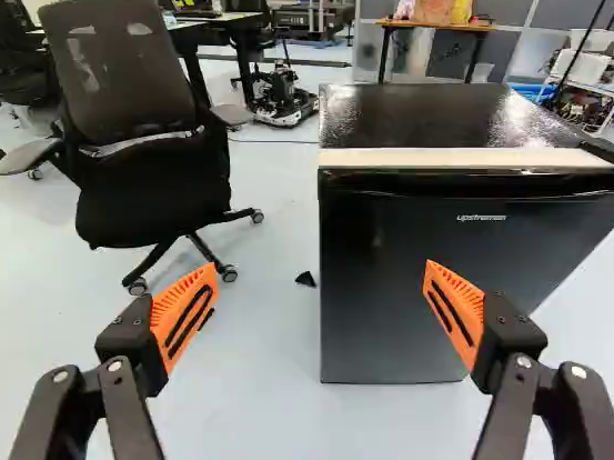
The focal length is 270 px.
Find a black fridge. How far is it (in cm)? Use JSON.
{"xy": [466, 178], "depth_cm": 33.9}
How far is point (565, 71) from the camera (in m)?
2.041
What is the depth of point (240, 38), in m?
2.015
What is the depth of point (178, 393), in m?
0.844
